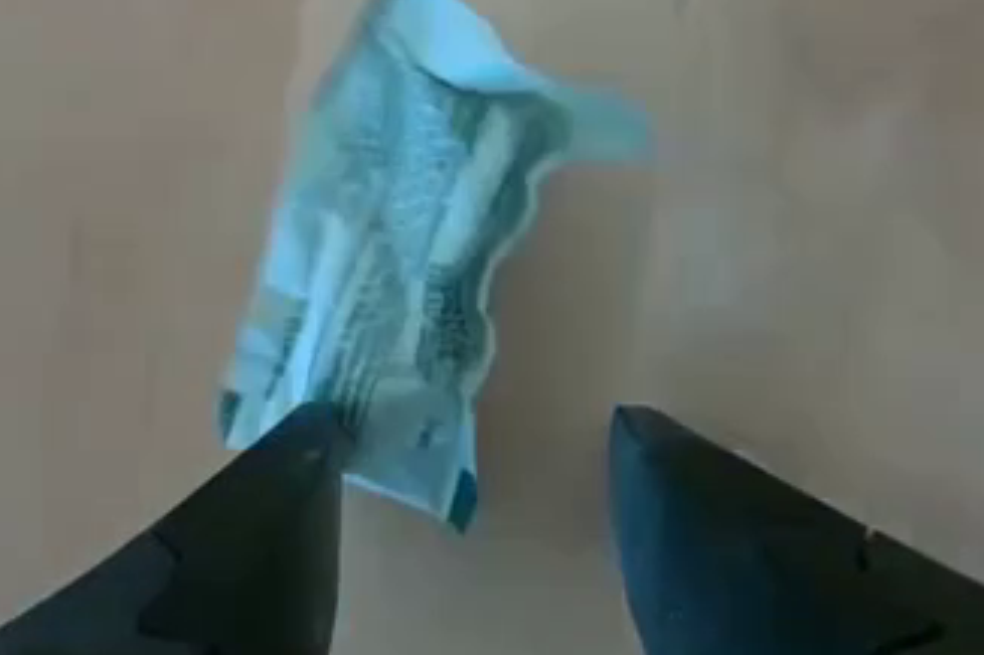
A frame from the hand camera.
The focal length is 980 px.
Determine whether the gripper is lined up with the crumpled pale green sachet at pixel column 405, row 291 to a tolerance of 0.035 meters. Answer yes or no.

Yes.

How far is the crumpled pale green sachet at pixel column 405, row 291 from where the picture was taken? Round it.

Approximately 0.11 meters.

